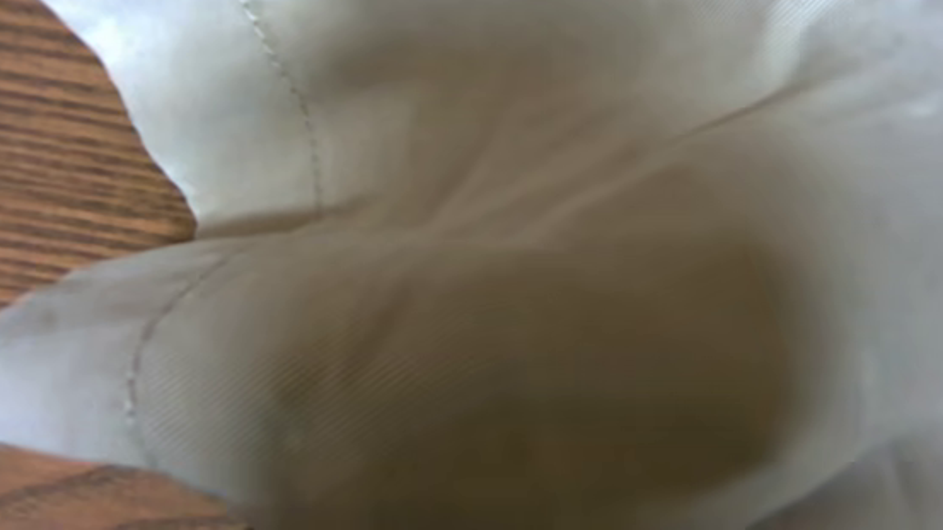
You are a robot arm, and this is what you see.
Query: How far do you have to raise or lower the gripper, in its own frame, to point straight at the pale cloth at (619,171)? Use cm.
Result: Up: 3.8 centimeters
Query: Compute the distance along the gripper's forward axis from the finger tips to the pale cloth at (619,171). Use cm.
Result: 2.0 centimeters
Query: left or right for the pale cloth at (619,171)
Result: Right
